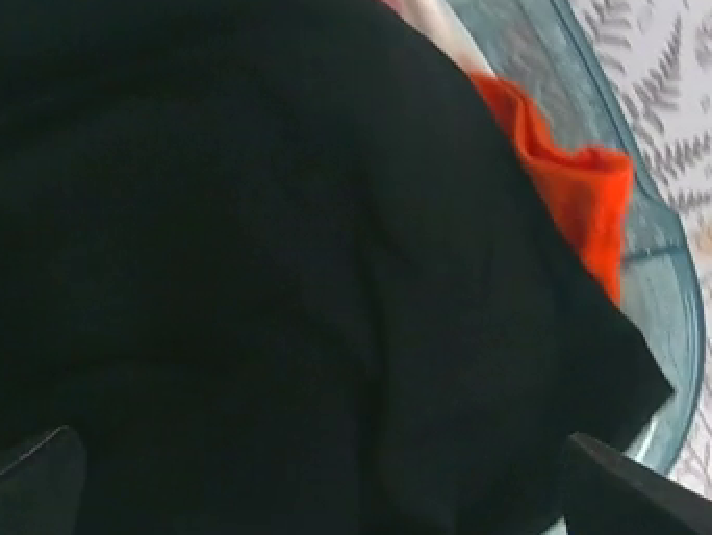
**Question:** Which is at a greater distance from the camera, the spot at <536, 111> or the spot at <319, 11>?
A) the spot at <319, 11>
B) the spot at <536, 111>
**Answer:** B) the spot at <536, 111>

**Question:** does the spot at <440, 103> exceed 500 mm in distance from the camera
A) Yes
B) No
**Answer:** B) No

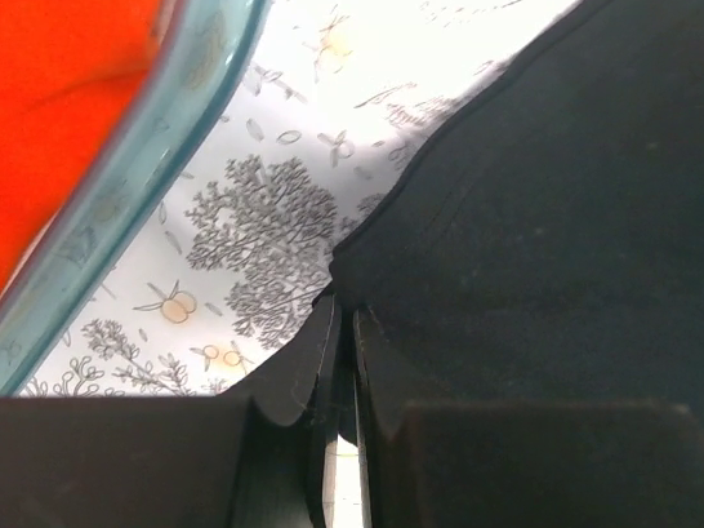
**Question:** Which is at a greater distance from the camera, the spot at <141, 129> or the spot at <431, 84>?
A) the spot at <431, 84>
B) the spot at <141, 129>
**Answer:** A) the spot at <431, 84>

**Question:** does the spot at <58, 276> exceed 200 mm in distance from the camera
A) No
B) Yes
**Answer:** A) No

